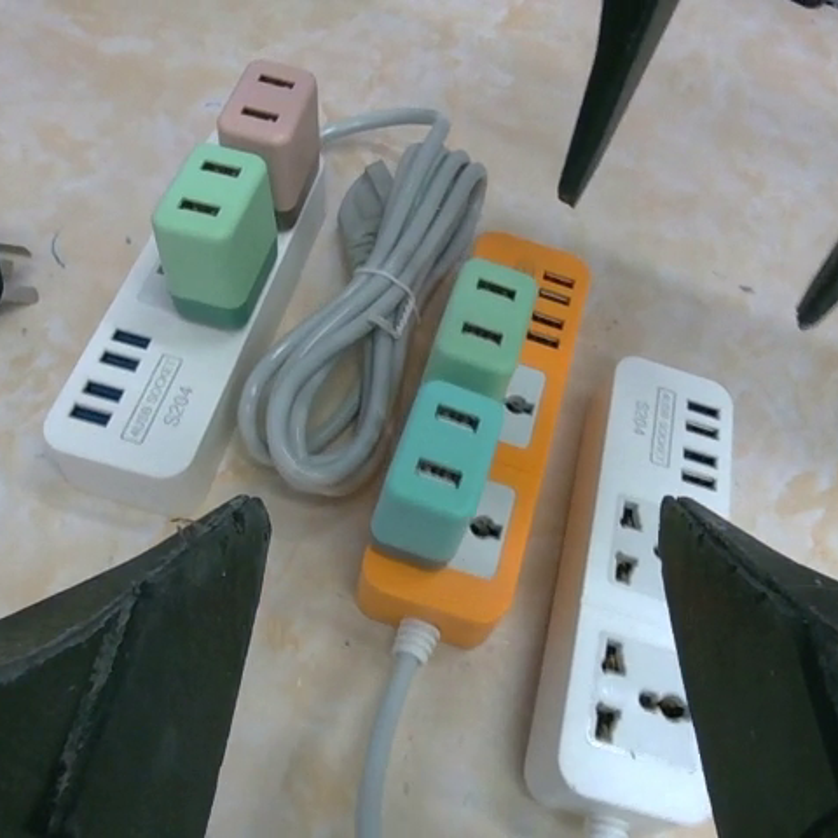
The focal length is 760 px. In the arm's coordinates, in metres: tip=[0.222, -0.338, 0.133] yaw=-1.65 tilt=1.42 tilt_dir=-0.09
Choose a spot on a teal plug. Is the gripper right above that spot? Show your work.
Teal plug: pixel (451, 435)
Going straight down, the gripper lands at: (420, 648)
Offset right in the image ≈ 0.003 m
Offset up in the image ≈ 0.042 m
Image right, in the arm's axes = (cos(yaw), sin(yaw)) = (cos(-1.65), sin(-1.65)) = (-0.079, -0.997)
Image up, in the arm's axes = (-sin(yaw), cos(yaw)) = (0.997, -0.079)
Move = offset right × image right + offset up × image up = 0.003 × (-0.079, -0.997) + 0.042 × (0.997, -0.079) = (0.042, -0.006) m
Target = tip + move = (0.222, -0.338) + (0.042, -0.006) = (0.264, -0.344) m
Length of the move = √(0.042² + (-0.006)²) = 0.042 m
Lined up (within 0.02 m)? 0.042 ≥ 0.02, so no
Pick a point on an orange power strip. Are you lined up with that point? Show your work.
Orange power strip: pixel (451, 597)
Going straight down, the gripper lands at: (420, 648)
Offset right in the image ≈ 0.008 m
Offset up in the image ≈ 0.013 m
Image right, in the arm's axes = (cos(yaw), sin(yaw)) = (cos(-1.65), sin(-1.65)) = (-0.079, -0.997)
Image up, in the arm's axes = (-sin(yaw), cos(yaw)) = (0.997, -0.079)
Move = offset right × image right + offset up × image up = 0.008 × (-0.079, -0.997) + 0.013 × (0.997, -0.079) = (0.012, -0.009) m
Target = tip + move = (0.222, -0.338) + (0.012, -0.009) = (0.234, -0.347) m
Length of the move = √(0.012² + (-0.009)²) = 0.015 m
Lined up (within 0.02 m)? 0.015 < 0.02, so yes
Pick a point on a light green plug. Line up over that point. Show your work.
Light green plug: pixel (493, 297)
Going straight down, the gripper lands at: (420, 648)
Offset right in the image ≈ 0.015 m
Offset up in the image ≈ 0.092 m
Image right, in the arm's axes = (cos(yaw), sin(yaw)) = (cos(-1.65), sin(-1.65)) = (-0.079, -0.997)
Image up, in the arm's axes = (-sin(yaw), cos(yaw)) = (0.997, -0.079)
Move = offset right × image right + offset up × image up = 0.015 × (-0.079, -0.997) + 0.092 × (0.997, -0.079) = (0.091, -0.022) m
Target = tip + move = (0.222, -0.338) + (0.091, -0.022) = (0.313, -0.360) m
Length of the move = √(0.091² + (-0.022)²) = 0.094 m
Lined up to begin with (within 0.02 m)? 0.094 ≥ 0.02, so no
